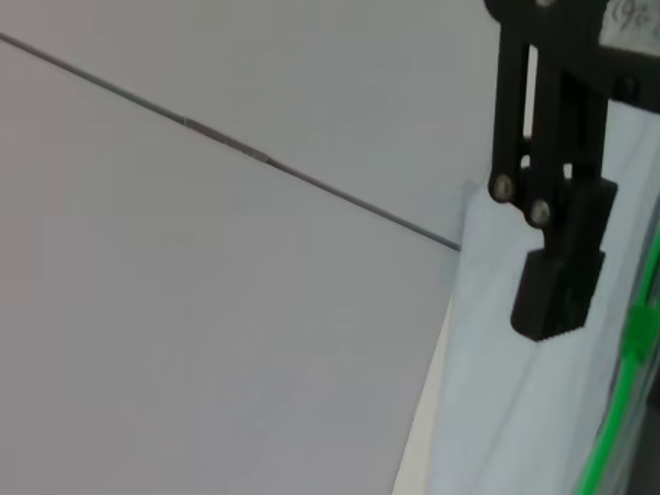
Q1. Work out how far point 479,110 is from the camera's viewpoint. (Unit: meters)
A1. Roughly 0.466m.

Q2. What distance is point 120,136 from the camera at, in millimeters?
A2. Its depth is about 404mm.

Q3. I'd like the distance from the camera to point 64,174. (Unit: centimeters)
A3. 39.3cm, roughly.

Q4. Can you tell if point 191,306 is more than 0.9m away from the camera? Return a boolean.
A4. False

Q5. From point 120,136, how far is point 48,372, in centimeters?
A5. They're about 11.1cm apart.

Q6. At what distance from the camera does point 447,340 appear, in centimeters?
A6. Looks like 42.6cm.

